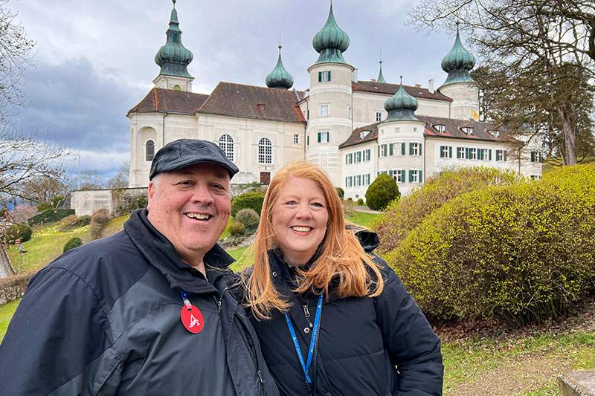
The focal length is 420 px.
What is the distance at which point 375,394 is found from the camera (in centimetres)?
227

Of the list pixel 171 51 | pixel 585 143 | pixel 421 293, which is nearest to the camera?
pixel 421 293

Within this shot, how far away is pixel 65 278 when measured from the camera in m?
1.66

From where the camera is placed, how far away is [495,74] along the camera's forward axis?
14.5m

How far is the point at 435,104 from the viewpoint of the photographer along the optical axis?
5744cm

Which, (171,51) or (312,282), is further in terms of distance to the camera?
(171,51)

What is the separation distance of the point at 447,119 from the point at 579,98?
117 feet

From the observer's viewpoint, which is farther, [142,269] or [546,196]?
[546,196]

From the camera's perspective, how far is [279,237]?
104 inches

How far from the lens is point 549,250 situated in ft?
20.1

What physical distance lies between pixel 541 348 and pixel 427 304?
1.77 metres

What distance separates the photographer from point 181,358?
1.80 m

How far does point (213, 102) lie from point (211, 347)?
178ft

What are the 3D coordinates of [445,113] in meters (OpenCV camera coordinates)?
(20.23, -11.62, 57.94)

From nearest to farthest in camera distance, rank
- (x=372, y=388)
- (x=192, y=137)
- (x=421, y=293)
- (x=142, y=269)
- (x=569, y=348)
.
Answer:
1. (x=142, y=269)
2. (x=372, y=388)
3. (x=569, y=348)
4. (x=421, y=293)
5. (x=192, y=137)

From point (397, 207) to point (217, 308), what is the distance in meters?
7.62

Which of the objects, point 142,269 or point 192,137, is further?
point 192,137

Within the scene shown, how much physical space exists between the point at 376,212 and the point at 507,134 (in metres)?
12.2

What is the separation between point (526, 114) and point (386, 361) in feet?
58.0

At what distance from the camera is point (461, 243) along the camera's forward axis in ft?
21.3

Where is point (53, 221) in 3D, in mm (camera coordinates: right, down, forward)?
(-26768, 2608, 46312)

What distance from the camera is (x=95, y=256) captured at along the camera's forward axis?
179 cm

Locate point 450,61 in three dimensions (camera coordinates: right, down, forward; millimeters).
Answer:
(21480, -19232, 59406)
